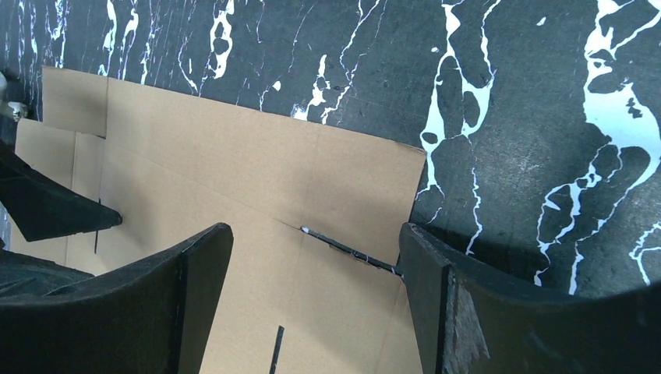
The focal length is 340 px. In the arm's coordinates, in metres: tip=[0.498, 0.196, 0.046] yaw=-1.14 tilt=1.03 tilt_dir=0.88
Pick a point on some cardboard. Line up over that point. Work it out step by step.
Cardboard: pixel (200, 161)
Spot straight below the gripper: (345, 225)
Offset right in the picture ≈ -0.119 m
Offset up in the picture ≈ 0.039 m
Picture right, in the arm's axes = (cos(yaw), sin(yaw)) = (cos(-1.14), sin(-1.14)) = (0.418, -0.909)
Picture up, in the arm's axes = (-sin(yaw), cos(yaw)) = (0.909, 0.418)
Move = offset right × picture right + offset up × picture up = -0.119 × (0.418, -0.909) + 0.039 × (0.909, 0.418) = (-0.014, 0.124) m
Goal = tip + move = (0.498, 0.196) + (-0.014, 0.124) = (0.484, 0.320) m
Distance to move = √((-0.014)² + 0.124²) = 0.125 m
Already lined up (within 0.02 m)? 0.125 ≥ 0.02, so no
